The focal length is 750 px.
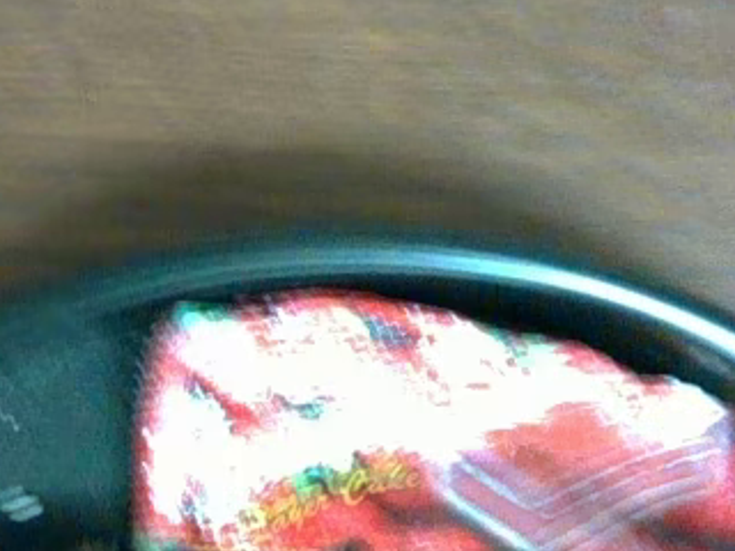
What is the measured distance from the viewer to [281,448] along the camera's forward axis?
151 mm

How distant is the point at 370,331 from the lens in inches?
5.98

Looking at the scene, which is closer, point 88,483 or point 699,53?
point 88,483

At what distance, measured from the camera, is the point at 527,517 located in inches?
6.53

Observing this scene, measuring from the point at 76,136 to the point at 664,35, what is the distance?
0.130 metres

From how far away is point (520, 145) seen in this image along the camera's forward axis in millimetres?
174

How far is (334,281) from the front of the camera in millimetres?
151

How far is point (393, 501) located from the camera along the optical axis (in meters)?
0.158

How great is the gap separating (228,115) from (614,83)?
8.5 cm

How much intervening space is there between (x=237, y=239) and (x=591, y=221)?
0.260ft

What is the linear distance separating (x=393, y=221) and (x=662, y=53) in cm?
7.0

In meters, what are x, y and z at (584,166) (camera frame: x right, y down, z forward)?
(0.046, -0.024, 0.178)

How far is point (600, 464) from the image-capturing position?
0.169 m

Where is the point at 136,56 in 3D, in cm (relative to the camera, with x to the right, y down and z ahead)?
(-4.8, -4.6, 15.1)

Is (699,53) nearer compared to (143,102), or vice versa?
(143,102)

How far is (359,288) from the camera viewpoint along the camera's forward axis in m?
0.155

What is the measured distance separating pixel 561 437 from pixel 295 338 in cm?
6.1

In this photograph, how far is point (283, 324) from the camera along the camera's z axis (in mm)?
148

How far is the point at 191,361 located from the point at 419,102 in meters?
0.074

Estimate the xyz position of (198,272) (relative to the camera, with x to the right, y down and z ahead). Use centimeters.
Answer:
(-3.3, -0.1, 14.0)

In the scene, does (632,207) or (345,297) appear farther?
(632,207)
